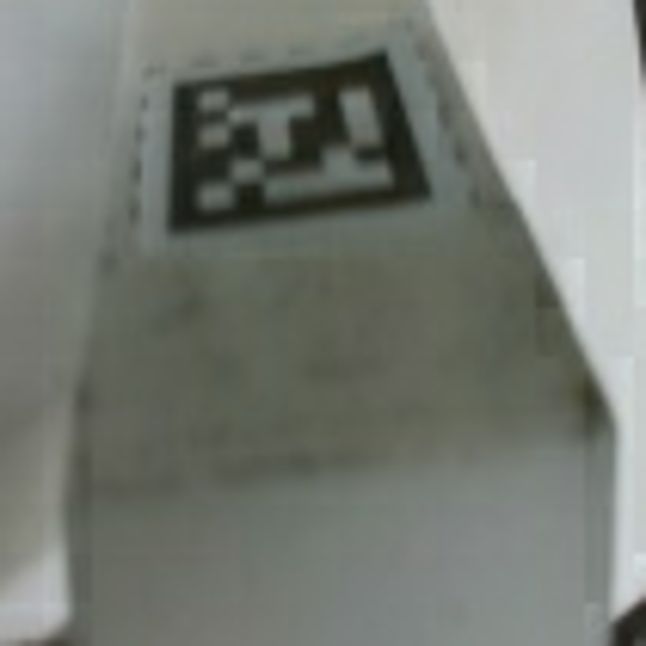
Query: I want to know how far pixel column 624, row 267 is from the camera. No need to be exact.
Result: 13 centimetres.
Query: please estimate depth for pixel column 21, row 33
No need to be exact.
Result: Pixel column 21, row 33 sits about 14 centimetres away.
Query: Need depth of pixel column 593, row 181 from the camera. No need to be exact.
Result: It's 13 centimetres away.
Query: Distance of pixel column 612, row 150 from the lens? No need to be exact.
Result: I'd say 13 centimetres.
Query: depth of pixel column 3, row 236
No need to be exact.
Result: Its depth is about 15 centimetres.
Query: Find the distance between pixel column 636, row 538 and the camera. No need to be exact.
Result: Roughly 14 centimetres.
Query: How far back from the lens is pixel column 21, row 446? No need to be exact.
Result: It's about 15 centimetres away.
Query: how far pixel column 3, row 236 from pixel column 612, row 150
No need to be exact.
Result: 9 centimetres or so.
